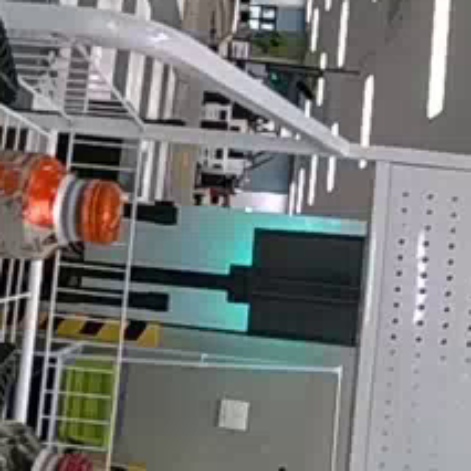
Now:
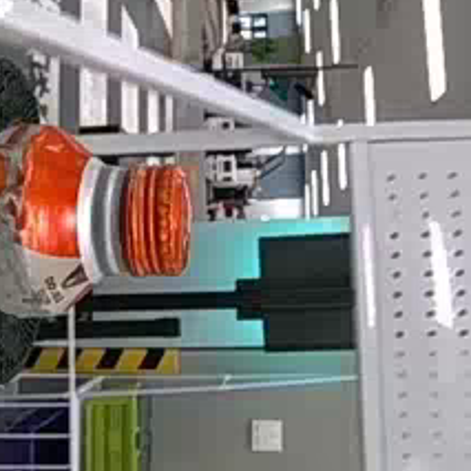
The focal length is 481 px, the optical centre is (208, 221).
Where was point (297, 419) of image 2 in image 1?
[265, 402]
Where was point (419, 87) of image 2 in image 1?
[417, 104]
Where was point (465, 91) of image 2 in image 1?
[460, 115]
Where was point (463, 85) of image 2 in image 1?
[459, 108]
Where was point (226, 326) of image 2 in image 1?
[216, 306]
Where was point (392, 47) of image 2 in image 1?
[396, 60]
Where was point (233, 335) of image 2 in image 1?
[220, 315]
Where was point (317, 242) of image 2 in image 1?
[307, 239]
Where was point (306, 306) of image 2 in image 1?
[291, 297]
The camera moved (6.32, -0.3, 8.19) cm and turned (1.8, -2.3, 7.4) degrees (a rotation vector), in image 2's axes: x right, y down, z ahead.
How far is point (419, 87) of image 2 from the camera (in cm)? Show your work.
In image 1: (417, 104)
Lens distortion: small
With the camera's turn undone = (417, 104) rotated by (-1.8, 2.3, -7.4) degrees = (422, 91)
Disparity in y = 91 − 87 = 4 px, too small to triangulate
Depth ≈ 445.7 cm
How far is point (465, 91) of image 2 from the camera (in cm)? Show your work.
In image 1: (460, 115)
Lens distortion: small
With the camera's turn undone = (460, 115) rotated by (-1.8, 2.3, -7.4) degrees = (468, 95)
Disparity in y = 95 − 91 = 4 px, too small to triangulate
Depth ≈ 349.0 cm
